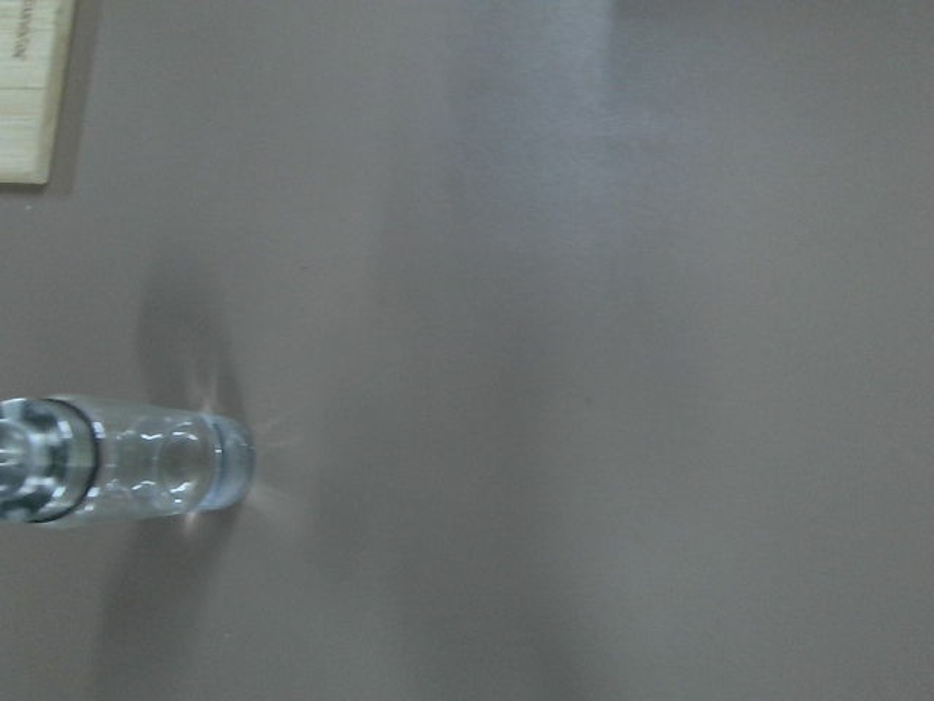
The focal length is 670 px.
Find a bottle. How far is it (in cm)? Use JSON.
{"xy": [82, 459], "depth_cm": 28.7}
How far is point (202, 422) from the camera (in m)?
0.401
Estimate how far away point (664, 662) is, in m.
0.393
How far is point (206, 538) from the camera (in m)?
0.432
